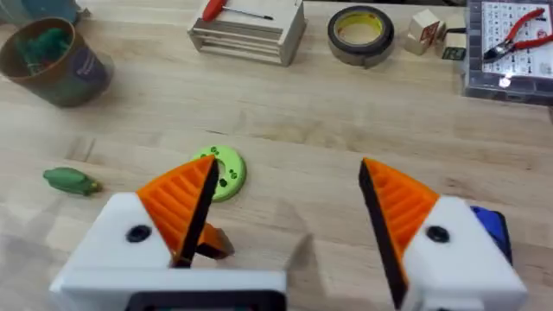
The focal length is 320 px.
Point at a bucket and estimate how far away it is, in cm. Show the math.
Pixel: (67, 83)
Endpoints: (26, 87), (84, 42)
Size in the image = √((84 - 26)² + (87 - 42)²) = 73 px
True size ≈ 11.7 cm
Depth = focal length × true size / size in the image = 320 × 11.7 / 73 = 51.3 cm
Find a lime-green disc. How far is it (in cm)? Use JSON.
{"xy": [229, 159], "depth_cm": 47.3}
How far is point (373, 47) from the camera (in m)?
0.518
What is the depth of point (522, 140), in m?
0.442
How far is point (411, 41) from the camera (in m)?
0.515
